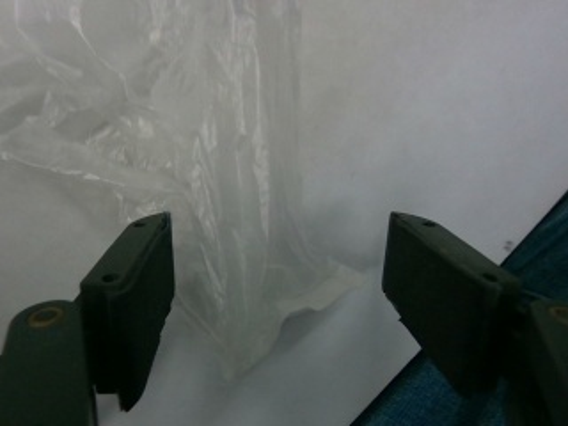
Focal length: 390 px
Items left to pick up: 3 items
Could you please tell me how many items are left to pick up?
There are 3 items left to pick up.
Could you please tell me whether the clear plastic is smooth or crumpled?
Crumpled
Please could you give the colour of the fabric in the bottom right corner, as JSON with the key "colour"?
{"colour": "blue"}
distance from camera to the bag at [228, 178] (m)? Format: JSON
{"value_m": 0.118}
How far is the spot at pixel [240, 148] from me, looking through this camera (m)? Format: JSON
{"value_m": 0.118}
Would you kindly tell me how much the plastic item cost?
I'm sorry, but I can't tell its price from the photo.
